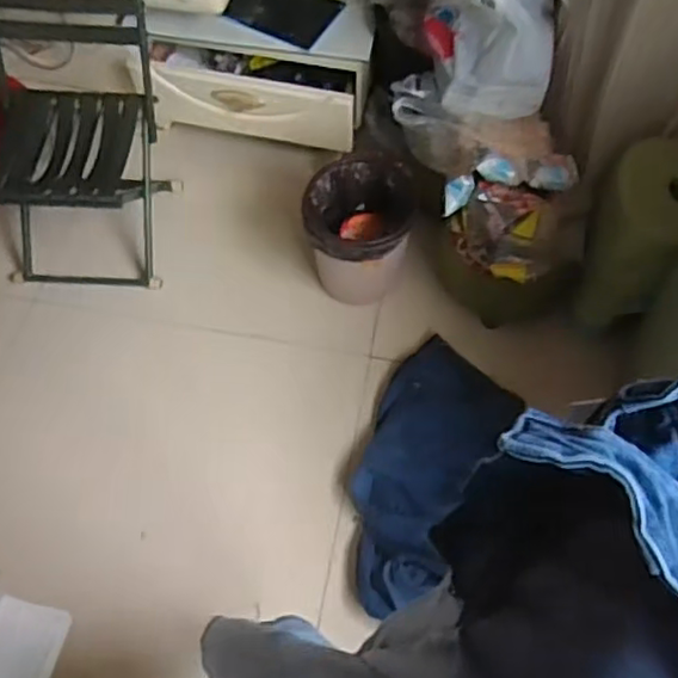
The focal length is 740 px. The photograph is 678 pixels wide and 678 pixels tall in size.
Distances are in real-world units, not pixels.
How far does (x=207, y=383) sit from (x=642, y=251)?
1.02m

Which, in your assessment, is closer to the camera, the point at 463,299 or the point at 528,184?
the point at 528,184

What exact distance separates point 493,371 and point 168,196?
37.14 inches

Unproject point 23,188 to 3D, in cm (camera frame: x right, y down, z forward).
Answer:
(-67.3, -32.2, 158.8)

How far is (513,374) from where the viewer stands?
1.79 meters

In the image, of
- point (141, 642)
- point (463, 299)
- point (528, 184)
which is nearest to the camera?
point (141, 642)

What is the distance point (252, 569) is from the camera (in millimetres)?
1471

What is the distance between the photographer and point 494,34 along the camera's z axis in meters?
1.47

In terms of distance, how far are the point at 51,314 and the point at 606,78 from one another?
1346mm

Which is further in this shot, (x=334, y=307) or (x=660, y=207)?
(x=334, y=307)

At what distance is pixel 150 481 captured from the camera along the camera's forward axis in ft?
5.05

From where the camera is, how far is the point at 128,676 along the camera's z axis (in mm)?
1329

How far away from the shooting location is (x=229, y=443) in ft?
5.30

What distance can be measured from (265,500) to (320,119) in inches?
37.14

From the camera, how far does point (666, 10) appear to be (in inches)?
53.05

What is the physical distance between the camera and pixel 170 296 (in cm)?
188.5

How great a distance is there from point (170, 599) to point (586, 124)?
1300mm

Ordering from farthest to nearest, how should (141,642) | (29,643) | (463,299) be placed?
1. (463,299)
2. (141,642)
3. (29,643)

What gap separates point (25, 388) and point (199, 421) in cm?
40.3

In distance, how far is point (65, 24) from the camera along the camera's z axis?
1796mm

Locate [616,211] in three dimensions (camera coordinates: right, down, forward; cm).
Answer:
(60.5, -27.7, 160.4)

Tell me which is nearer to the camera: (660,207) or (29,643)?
(29,643)

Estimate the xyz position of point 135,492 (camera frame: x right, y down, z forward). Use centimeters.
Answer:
(-41.8, 31.5, 152.2)
